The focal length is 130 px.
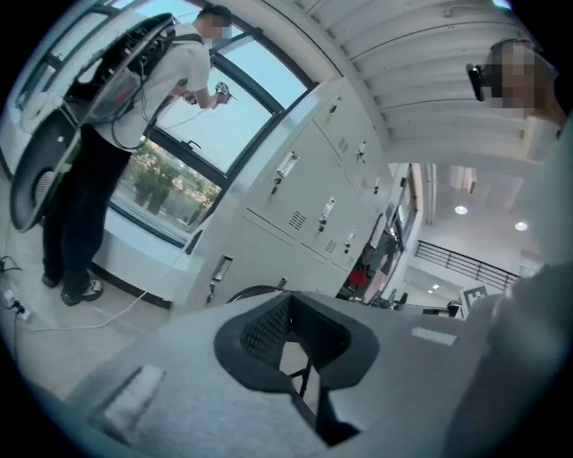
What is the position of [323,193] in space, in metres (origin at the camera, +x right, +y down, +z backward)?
(0.158, -0.142, -0.589)

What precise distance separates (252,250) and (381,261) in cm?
168.2

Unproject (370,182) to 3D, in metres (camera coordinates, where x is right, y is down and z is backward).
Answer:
(0.532, -0.277, -0.785)

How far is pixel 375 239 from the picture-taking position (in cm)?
146.2

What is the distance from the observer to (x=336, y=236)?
0.715 m

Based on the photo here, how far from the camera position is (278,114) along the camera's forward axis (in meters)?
1.026

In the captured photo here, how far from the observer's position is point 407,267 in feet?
15.910

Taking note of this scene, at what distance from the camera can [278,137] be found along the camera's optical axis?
541mm

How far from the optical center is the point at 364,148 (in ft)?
2.230

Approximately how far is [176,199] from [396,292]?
24.050ft

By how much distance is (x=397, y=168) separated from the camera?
2013 mm

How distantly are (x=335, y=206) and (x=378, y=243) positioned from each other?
126.7 cm

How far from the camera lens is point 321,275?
2.428ft

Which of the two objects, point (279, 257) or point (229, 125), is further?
point (229, 125)

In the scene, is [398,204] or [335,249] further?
[398,204]

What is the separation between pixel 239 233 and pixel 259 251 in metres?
0.107

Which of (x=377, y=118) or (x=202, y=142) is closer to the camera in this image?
(x=202, y=142)
